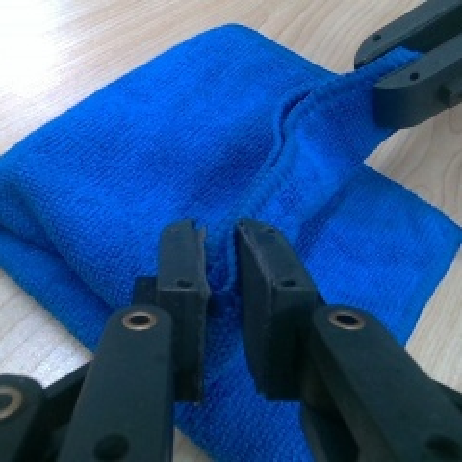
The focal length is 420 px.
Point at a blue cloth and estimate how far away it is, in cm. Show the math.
Position in the image: (231, 133)
Opposite edges: (115, 82), (405, 338)
Span in pixels = sqrt((405 - 115)^2 + (338 - 82)^2) = 387 px
True span ≈ 15.2 cm
Depth = focal length * true span / span in pixels = 420 * 15.2 / 387 = 16.5 cm
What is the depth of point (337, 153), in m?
0.154
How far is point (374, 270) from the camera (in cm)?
16.7
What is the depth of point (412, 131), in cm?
22.8
